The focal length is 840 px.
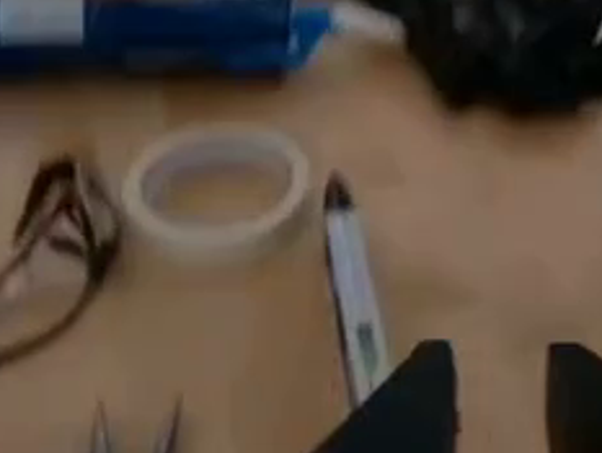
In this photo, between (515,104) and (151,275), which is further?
(515,104)

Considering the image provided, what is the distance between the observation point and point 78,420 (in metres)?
0.381

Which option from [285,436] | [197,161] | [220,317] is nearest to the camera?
[285,436]

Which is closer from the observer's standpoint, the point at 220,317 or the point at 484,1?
the point at 220,317

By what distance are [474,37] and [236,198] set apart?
0.194 meters

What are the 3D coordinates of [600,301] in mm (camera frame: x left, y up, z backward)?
(-154, -39, -415)

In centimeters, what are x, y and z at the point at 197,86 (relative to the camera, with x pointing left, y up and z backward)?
(6.6, 9.3, -57.6)

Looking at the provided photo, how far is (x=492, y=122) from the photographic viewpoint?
533 millimetres

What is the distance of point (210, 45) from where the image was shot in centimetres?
56.7

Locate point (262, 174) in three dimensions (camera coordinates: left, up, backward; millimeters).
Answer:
(21, 30, -502)

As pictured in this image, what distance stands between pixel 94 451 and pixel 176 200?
17.1 centimetres

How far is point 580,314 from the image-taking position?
16.14 inches

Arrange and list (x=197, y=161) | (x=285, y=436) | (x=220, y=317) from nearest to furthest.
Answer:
(x=285, y=436) → (x=220, y=317) → (x=197, y=161)

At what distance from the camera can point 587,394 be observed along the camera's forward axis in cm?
8.5

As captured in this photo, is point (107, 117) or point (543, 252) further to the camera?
point (107, 117)

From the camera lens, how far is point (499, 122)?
1.748 feet

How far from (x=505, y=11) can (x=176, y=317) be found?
12.05 inches

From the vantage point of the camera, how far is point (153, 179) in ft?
1.602

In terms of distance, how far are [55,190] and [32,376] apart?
0.131 meters

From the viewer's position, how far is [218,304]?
428mm

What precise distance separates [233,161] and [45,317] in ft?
0.473

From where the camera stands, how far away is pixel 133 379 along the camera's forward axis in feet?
1.300

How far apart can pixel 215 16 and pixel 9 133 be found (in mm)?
147
